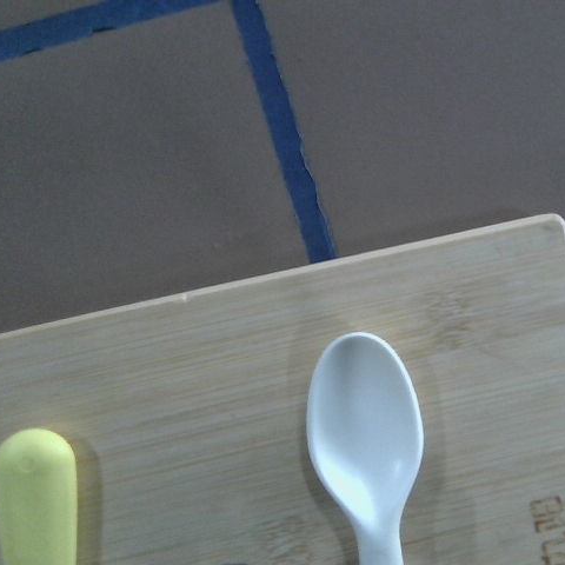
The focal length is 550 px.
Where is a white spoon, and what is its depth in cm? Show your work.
Location: (365, 434)
Endpoints: (308, 449), (421, 449)
Apparent size = 421 − 308 = 113 px
Actual size ≈ 3.3 cm
Depth = focal length × actual size / apparent size = 550 × 3.3 / 113 = 16.1 cm
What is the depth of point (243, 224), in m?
0.181
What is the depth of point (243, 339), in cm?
16.5
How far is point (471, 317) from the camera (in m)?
0.167
